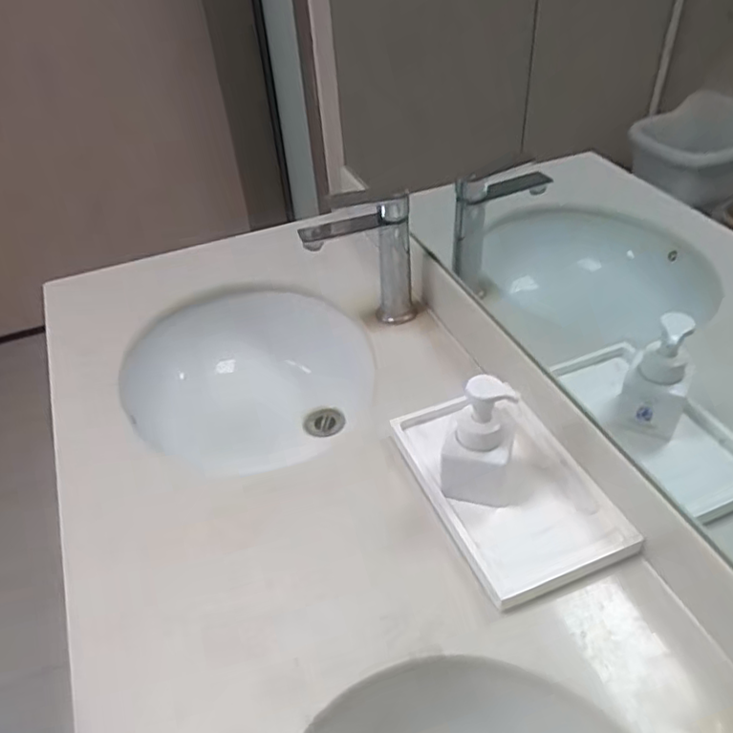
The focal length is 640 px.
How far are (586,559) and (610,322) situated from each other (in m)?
0.581

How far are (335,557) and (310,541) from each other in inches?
1.43

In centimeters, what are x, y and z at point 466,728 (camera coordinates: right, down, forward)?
(8.6, 31.2, 52.4)

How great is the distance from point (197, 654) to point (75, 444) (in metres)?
0.388

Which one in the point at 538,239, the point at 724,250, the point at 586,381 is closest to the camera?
the point at 586,381

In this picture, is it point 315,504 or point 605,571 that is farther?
point 315,504

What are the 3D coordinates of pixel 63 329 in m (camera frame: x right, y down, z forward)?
(-0.493, -0.058, 1.067)

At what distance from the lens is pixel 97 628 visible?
606mm

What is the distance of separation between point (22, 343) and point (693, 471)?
248.8cm

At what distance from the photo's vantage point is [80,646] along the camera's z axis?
0.591 m

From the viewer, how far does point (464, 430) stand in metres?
0.642

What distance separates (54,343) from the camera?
3.371 ft

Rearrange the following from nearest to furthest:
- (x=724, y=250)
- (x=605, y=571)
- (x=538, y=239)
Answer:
(x=605, y=571) < (x=724, y=250) < (x=538, y=239)

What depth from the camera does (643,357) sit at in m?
0.696

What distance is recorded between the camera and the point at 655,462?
693mm

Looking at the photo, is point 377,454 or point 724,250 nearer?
point 377,454

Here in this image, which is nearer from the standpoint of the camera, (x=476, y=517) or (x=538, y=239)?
(x=476, y=517)

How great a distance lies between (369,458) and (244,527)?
0.520ft

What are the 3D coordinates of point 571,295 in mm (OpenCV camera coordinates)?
(361, -122, 1132)

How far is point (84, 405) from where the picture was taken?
2.932 ft

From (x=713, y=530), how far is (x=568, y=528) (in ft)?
0.488

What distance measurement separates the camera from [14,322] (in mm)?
2543

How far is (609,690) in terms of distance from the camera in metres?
0.514
